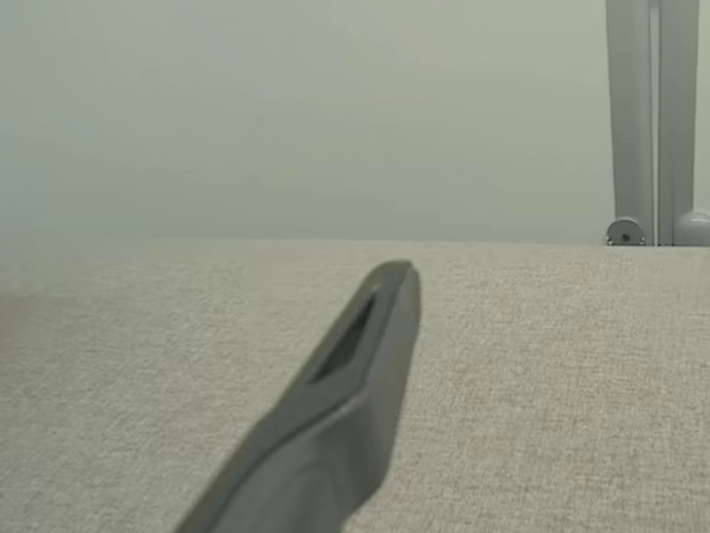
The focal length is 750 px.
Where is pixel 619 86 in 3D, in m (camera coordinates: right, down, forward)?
(0.222, -0.153, 0.605)

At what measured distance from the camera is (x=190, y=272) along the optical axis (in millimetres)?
446

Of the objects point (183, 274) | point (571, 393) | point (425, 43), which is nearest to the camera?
point (571, 393)

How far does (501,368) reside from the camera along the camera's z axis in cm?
30.2

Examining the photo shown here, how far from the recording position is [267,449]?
0.08 metres

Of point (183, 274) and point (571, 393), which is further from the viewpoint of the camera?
point (183, 274)

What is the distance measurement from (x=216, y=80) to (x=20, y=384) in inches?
18.04

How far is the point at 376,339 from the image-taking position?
9.5cm

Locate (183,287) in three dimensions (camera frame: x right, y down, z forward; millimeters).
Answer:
(-86, 11, 426)

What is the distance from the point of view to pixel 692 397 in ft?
0.86

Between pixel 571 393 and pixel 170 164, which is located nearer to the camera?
pixel 571 393

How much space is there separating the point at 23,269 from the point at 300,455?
44.9 cm

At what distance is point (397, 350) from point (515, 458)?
6.83 inches

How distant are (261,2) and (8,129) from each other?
0.35m

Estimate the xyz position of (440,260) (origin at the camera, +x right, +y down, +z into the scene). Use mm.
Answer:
(46, -3, 406)

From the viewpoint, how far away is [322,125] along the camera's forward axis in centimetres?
73.9

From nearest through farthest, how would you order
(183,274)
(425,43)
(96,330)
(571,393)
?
(571,393)
(96,330)
(183,274)
(425,43)

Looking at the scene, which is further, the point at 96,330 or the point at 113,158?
the point at 113,158

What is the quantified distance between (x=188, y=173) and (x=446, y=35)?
325 millimetres

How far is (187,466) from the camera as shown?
11.52 inches

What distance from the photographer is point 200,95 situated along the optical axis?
779mm

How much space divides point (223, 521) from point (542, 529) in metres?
0.18

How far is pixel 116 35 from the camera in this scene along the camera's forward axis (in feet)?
2.57
